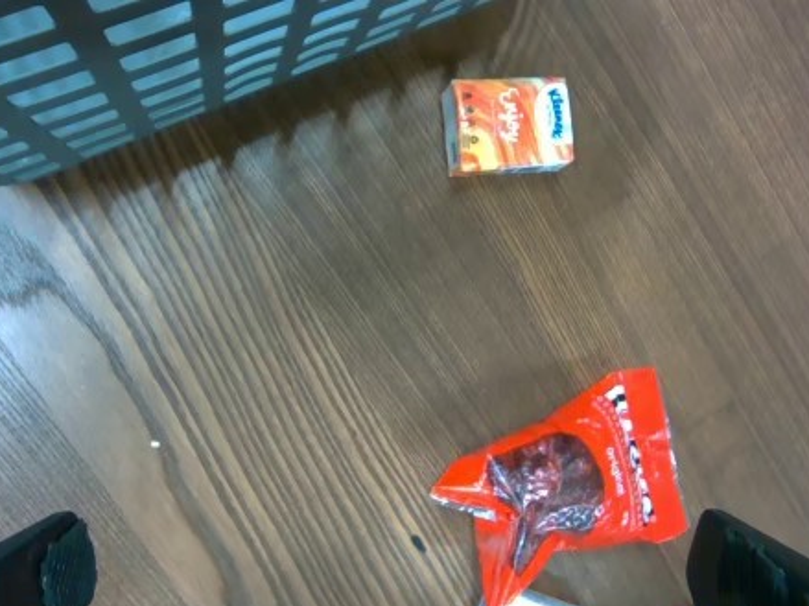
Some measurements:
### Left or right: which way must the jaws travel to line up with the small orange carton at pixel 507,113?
Right, that's it.

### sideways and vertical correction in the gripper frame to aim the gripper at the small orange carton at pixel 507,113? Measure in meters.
It's 0.069m right and 0.034m up in the gripper's frame.

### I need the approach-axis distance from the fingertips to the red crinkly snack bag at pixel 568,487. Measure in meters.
Roughly 0.199m ahead of the tips.

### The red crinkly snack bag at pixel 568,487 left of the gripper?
No.

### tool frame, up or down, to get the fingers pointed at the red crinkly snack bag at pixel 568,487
It's down.

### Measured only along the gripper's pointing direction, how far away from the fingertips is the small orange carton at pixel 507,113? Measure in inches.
Still 11.8in.

